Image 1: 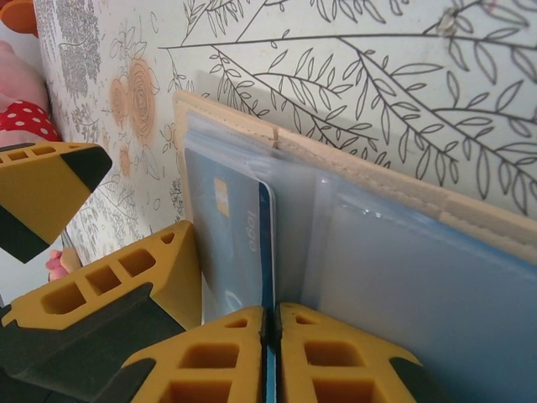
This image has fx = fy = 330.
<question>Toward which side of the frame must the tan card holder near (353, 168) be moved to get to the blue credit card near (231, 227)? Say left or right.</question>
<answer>left</answer>
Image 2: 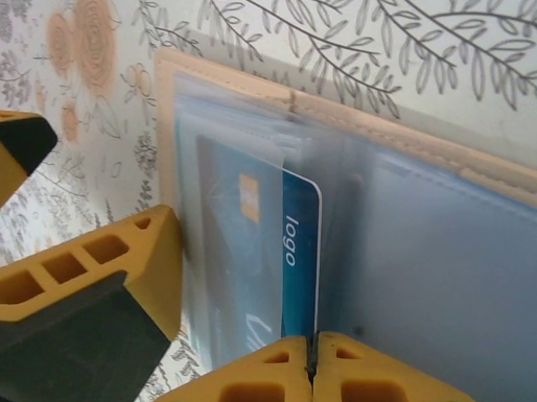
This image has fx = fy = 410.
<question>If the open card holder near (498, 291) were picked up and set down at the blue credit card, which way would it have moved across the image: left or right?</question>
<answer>left</answer>
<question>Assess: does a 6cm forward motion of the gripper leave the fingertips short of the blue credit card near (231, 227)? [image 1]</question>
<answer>no</answer>
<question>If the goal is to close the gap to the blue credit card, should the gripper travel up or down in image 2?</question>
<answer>up</answer>
